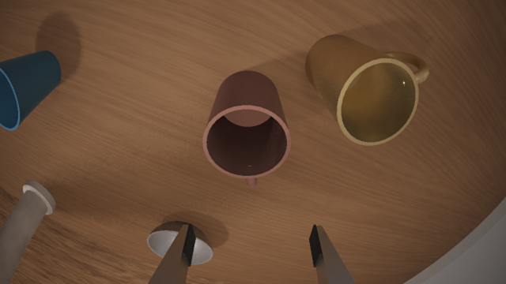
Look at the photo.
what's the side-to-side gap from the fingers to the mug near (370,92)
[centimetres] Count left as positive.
-11.5
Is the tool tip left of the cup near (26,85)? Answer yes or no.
No
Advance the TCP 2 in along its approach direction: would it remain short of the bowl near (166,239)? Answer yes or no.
Yes
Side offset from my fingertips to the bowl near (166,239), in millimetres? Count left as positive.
160
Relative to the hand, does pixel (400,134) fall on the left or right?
right
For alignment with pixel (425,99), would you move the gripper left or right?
right
